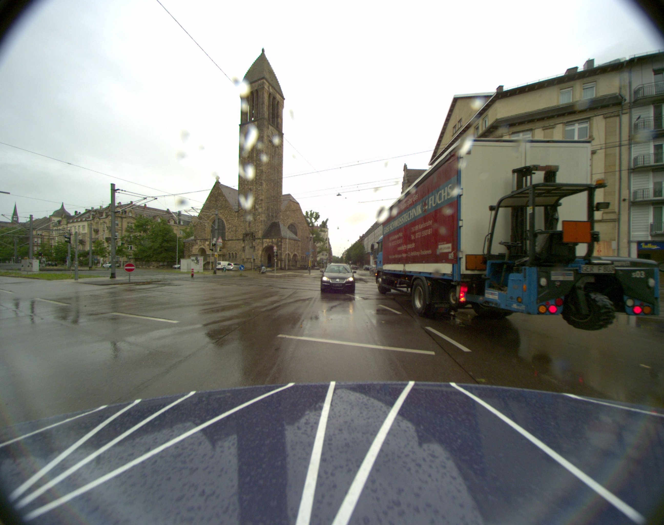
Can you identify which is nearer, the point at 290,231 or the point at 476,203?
the point at 476,203

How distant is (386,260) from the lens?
9.90 meters

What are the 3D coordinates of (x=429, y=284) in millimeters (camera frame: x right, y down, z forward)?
(2497, 502, 6061)

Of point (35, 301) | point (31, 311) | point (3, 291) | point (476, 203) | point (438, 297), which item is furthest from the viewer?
point (3, 291)

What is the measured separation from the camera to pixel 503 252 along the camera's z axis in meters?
4.35

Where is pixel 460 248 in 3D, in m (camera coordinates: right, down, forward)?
(2.38, -0.32, 4.36)

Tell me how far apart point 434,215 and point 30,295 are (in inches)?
684

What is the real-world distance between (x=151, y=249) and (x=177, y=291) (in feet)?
200

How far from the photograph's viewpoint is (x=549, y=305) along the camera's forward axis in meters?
3.16

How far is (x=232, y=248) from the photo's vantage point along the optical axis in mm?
53540

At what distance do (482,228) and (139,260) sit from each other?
249ft

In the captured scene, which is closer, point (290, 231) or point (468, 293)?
point (468, 293)

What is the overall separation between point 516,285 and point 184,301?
10.8 meters

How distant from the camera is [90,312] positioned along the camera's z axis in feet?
25.1

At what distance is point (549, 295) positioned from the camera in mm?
3180

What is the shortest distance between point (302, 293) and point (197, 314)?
543cm

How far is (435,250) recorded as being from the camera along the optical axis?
5.34 metres

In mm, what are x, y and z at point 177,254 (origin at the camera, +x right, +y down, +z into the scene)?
(-38944, -2649, 58121)

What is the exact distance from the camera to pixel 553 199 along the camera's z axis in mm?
3362

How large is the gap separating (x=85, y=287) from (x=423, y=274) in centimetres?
1857

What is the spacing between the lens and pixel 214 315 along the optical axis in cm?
728

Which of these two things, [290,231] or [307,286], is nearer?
[307,286]

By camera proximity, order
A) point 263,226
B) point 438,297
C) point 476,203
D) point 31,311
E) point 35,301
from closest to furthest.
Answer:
point 476,203 → point 438,297 → point 31,311 → point 35,301 → point 263,226
